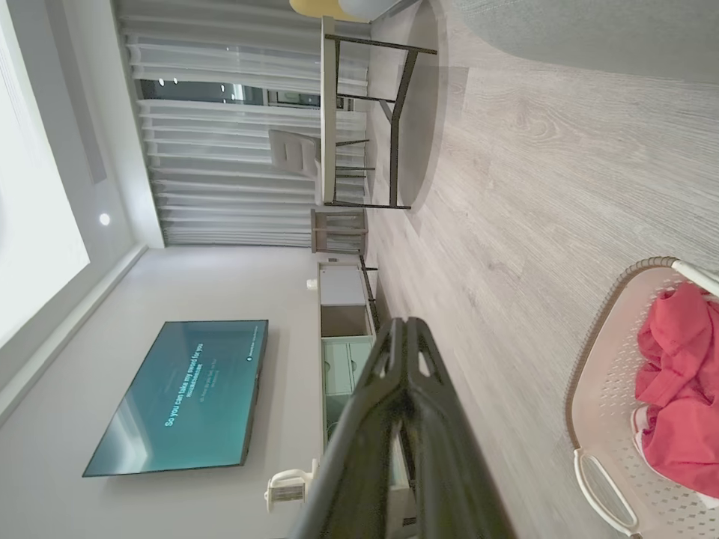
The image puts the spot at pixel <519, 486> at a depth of ninety-two centimetres.
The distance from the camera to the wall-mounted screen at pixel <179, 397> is two hundred forty-eight centimetres.
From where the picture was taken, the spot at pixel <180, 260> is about four hundred twenty-seven centimetres away.
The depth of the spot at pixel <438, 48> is one hundred forty-seven centimetres.
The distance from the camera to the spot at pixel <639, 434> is forty-four centimetres.
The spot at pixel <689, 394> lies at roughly thirty-eight centimetres from the camera.
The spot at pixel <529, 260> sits eighty-four centimetres from the camera.
